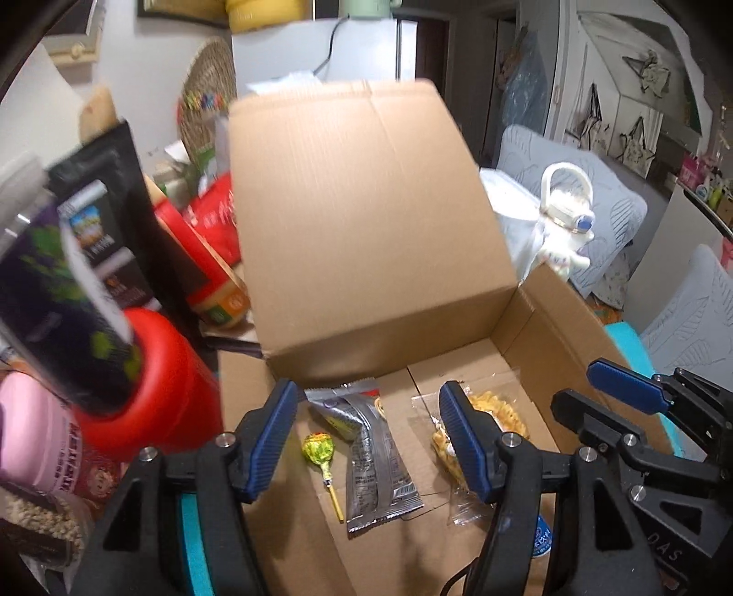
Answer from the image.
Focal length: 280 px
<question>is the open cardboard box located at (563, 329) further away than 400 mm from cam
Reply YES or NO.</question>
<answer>NO</answer>
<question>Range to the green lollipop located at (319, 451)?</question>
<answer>20.2 cm</answer>
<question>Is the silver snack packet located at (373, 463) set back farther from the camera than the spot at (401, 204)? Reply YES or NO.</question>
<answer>NO</answer>
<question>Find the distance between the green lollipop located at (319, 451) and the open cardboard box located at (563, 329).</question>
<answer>22.7 cm</answer>
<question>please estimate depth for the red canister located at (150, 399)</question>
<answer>10.6 cm</answer>
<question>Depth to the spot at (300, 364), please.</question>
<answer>20.8 cm</answer>
